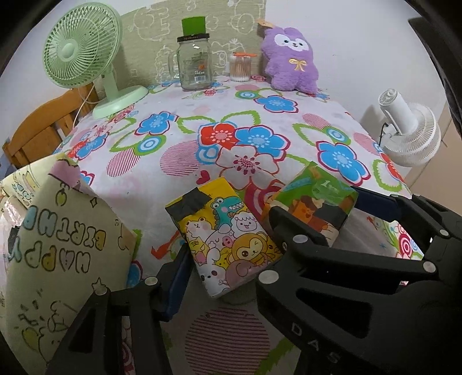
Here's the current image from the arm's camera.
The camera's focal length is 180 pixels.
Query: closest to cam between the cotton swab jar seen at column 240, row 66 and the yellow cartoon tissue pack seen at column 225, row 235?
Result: The yellow cartoon tissue pack.
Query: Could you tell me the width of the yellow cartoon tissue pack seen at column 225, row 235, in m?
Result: 0.045 meters.
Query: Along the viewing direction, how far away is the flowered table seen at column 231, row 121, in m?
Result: 0.243 meters.
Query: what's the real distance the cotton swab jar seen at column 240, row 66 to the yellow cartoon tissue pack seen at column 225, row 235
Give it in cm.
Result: 43.5 centimeters.
